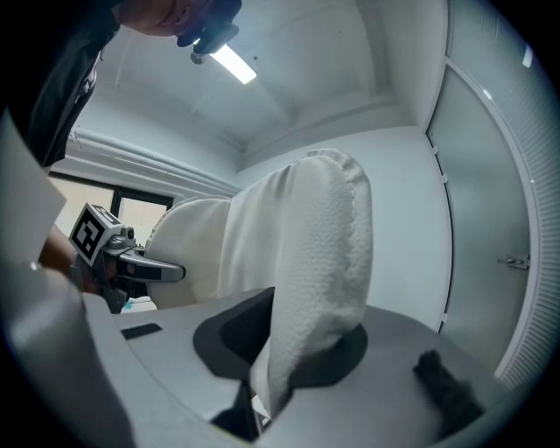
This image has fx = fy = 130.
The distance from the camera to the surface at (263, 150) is 2.5 metres.
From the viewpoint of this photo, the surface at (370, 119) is 1.5 metres away.
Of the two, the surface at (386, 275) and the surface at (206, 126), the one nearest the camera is the surface at (386, 275).
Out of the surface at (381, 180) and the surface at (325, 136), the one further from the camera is the surface at (325, 136).
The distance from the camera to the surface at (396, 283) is 1.0 metres.
